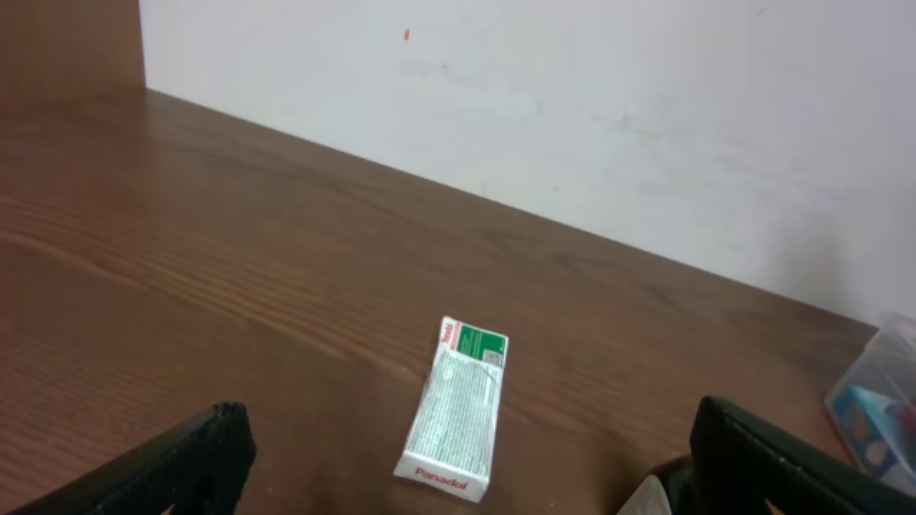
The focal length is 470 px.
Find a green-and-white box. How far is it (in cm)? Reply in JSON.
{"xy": [447, 458], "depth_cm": 25.1}
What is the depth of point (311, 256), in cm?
41.7
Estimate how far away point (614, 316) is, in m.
0.460
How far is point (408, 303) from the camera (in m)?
0.396
